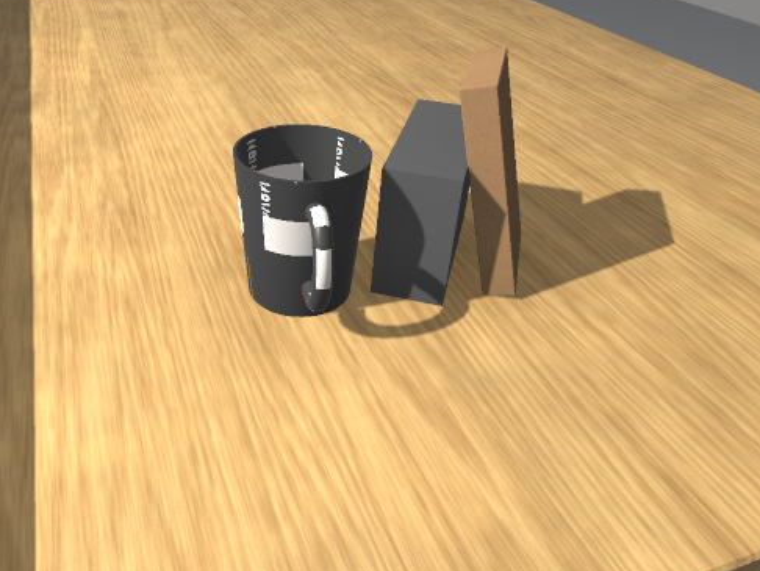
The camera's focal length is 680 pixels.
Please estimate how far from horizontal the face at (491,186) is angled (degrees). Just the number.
90
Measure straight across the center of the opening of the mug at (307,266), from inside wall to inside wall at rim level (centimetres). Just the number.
6.8
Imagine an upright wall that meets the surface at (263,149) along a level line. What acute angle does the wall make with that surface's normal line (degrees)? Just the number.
86
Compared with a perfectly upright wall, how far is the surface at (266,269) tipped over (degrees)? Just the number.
4
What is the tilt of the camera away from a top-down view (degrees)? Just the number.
55
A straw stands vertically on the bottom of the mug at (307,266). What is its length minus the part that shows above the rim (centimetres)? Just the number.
8.0
